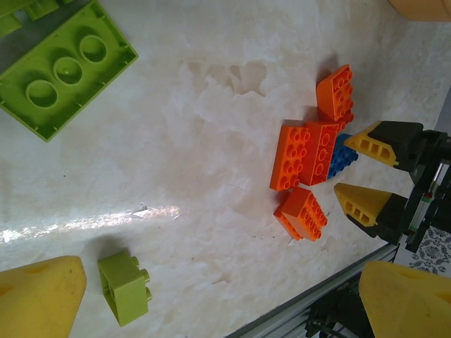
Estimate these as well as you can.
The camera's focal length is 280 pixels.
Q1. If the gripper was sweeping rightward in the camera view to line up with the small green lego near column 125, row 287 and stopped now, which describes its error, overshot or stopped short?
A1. overshot

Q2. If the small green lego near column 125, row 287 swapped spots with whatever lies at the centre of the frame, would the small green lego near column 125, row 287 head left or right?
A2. right

